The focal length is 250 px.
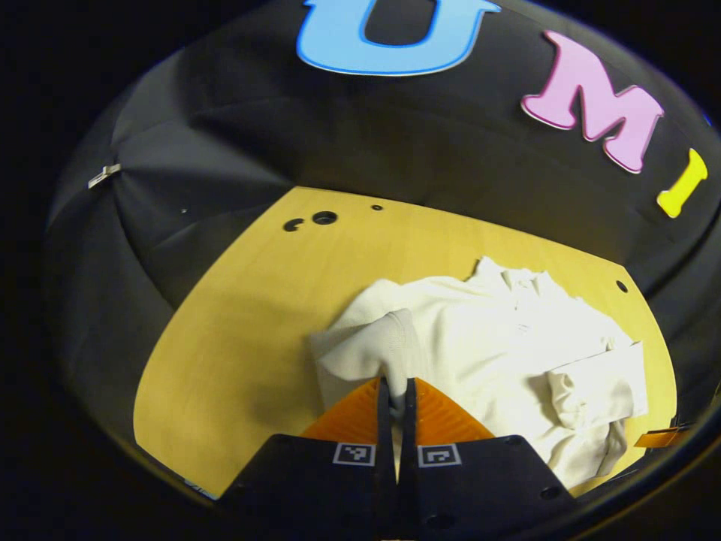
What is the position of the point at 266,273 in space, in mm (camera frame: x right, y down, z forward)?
(-160, 4, 385)

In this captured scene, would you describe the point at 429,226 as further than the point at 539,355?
Yes

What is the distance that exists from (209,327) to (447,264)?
417 mm

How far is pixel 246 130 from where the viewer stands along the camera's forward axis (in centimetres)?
39.9

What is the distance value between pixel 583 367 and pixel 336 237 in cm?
51.0

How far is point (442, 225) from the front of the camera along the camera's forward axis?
1.681 ft

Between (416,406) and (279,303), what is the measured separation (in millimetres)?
283

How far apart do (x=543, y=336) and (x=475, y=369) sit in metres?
0.15

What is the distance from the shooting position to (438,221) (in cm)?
52.5

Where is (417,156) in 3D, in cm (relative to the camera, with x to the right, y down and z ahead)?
(10.5, -26.0, 42.2)

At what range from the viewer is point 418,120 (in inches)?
13.48

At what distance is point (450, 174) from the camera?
44.2 centimetres

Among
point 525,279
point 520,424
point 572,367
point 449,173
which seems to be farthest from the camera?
point 449,173

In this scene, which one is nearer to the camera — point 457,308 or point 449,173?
point 457,308

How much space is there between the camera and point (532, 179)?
1.216 feet

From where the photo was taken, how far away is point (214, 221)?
1.784 ft

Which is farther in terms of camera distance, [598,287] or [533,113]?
[598,287]

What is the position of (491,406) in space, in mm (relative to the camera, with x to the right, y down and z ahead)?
(147, 184, 210)

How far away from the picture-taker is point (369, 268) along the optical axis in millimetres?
399

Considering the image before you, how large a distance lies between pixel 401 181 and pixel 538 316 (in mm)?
421

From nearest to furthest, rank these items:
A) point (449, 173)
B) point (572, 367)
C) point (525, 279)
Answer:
point (572, 367), point (525, 279), point (449, 173)

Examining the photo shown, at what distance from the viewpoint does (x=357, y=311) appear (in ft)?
1.04

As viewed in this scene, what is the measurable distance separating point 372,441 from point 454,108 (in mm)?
474
